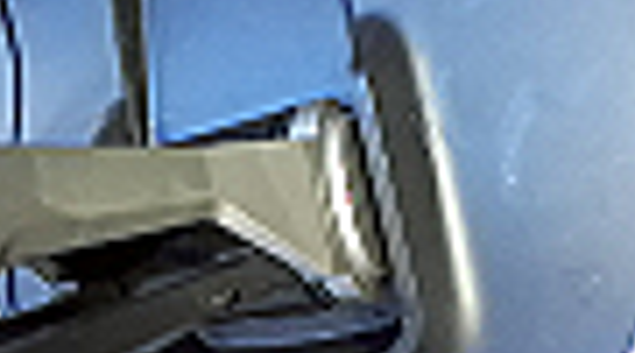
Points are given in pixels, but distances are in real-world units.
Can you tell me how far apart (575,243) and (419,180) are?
97 mm

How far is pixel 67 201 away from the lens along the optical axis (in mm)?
178

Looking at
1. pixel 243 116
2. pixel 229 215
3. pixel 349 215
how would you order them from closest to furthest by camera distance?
pixel 229 215
pixel 349 215
pixel 243 116

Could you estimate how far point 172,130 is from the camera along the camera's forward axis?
0.493m

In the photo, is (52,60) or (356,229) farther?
(52,60)

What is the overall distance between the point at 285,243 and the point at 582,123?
0.196 metres

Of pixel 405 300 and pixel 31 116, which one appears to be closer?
pixel 405 300

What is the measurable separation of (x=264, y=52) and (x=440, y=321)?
236 mm

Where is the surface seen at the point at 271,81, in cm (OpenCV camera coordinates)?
(-3.5, -7.1, 46.9)

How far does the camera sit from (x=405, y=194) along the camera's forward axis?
40.6 centimetres

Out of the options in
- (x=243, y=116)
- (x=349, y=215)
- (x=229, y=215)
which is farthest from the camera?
(x=243, y=116)

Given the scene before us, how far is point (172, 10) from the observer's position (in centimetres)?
51.4

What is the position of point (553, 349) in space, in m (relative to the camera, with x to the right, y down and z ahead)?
(0.138, 0.102, 0.371)

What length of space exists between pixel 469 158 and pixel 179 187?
217 millimetres

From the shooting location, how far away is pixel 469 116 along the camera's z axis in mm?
397

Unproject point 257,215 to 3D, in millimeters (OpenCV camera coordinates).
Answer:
(-28, 18, 279)

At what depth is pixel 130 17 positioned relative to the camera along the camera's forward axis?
0.512m

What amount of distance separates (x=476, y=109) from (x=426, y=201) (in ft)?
0.210

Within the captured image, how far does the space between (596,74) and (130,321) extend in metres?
0.302

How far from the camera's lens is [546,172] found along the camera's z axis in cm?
37.9

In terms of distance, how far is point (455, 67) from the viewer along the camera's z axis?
40.2cm

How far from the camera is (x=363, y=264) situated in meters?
0.356

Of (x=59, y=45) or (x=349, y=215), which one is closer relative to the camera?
(x=349, y=215)
